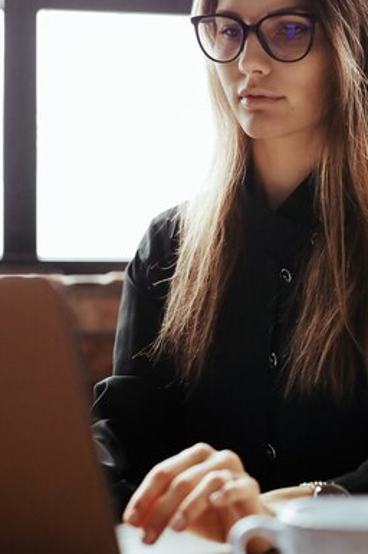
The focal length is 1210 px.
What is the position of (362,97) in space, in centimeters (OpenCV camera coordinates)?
(24, -24, 165)

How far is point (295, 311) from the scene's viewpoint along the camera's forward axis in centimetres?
159

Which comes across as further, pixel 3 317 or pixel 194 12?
pixel 194 12

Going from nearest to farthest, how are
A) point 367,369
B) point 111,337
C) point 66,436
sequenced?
point 66,436 → point 367,369 → point 111,337

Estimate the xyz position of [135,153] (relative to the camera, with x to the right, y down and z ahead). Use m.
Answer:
(-0.10, -0.26, 2.59)

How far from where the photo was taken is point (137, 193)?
8.56 ft

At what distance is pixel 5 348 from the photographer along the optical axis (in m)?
0.66

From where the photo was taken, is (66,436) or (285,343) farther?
(285,343)

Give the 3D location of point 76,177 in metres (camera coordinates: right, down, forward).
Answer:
(-0.23, -0.21, 2.58)

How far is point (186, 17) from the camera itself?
100 inches

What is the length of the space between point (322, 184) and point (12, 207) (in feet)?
3.50

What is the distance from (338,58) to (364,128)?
4.3 inches

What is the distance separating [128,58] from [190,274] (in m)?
0.98

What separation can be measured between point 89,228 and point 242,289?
98 centimetres

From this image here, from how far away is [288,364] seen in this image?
62.0 inches

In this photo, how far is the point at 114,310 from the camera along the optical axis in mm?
2375

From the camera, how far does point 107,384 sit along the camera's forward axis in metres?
1.61

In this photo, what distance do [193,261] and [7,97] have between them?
0.94 metres

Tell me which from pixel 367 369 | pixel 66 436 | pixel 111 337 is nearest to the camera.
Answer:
pixel 66 436

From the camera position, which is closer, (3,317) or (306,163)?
(3,317)

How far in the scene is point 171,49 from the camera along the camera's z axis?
2.57 m

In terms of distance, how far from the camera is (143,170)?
2602 millimetres

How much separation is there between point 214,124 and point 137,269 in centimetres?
24
